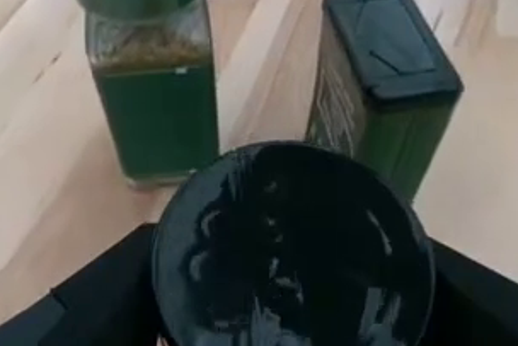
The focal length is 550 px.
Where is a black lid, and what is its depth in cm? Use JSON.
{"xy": [293, 256], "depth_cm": 8.6}
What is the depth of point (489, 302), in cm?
7.5
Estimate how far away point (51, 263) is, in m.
0.226
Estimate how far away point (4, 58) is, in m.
0.298
